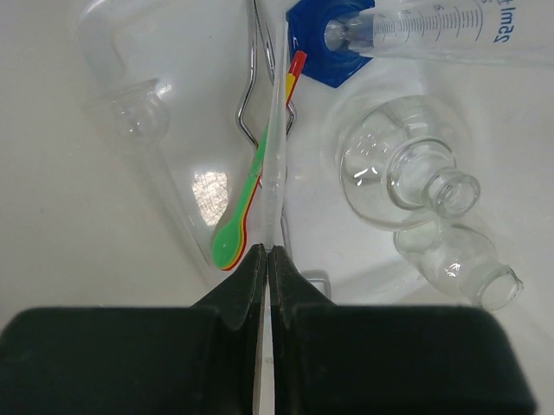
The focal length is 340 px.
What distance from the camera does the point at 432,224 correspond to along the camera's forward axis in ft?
0.812

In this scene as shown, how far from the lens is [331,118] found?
0.222 m

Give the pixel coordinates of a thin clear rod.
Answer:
(277, 156)

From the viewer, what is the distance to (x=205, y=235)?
0.781 feet

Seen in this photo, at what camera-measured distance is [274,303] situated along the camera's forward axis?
8.2cm

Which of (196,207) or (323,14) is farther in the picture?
(196,207)

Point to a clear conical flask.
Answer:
[368,169]

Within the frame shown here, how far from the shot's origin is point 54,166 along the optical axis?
0.658 ft

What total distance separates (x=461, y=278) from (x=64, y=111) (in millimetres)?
254

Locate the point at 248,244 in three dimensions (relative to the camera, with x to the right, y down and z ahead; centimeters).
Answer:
(-1.8, 2.4, 24.6)

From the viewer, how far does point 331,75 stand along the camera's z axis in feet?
0.666

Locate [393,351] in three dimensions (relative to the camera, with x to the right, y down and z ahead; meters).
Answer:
(0.011, 0.013, 0.032)

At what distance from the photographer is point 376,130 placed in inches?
7.24

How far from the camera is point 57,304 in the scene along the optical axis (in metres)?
0.237

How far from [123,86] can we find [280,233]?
0.138 meters

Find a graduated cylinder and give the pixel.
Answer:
(424,30)

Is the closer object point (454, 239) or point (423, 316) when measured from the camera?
point (423, 316)

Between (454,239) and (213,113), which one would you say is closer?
(213,113)

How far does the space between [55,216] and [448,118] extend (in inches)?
9.56

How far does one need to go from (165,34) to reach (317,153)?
115 mm
